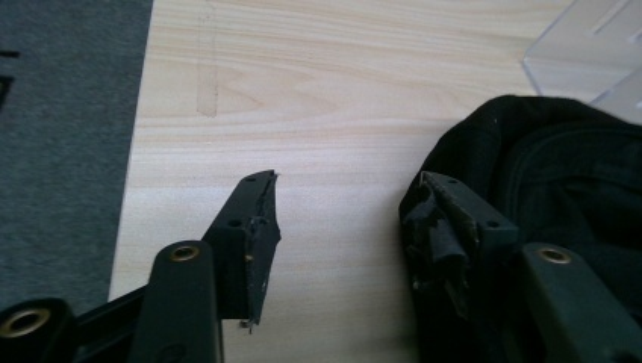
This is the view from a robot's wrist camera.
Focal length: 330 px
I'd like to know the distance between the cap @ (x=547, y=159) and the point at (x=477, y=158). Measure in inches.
The distance is about 2.4 in.
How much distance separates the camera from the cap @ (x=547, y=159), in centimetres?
That's 15.5 cm.
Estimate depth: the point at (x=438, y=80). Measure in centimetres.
21.6 cm.
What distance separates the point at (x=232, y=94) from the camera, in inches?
The camera is 6.9 in from the point at (x=232, y=94).
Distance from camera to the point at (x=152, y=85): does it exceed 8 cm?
Yes.
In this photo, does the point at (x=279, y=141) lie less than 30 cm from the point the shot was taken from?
Yes.
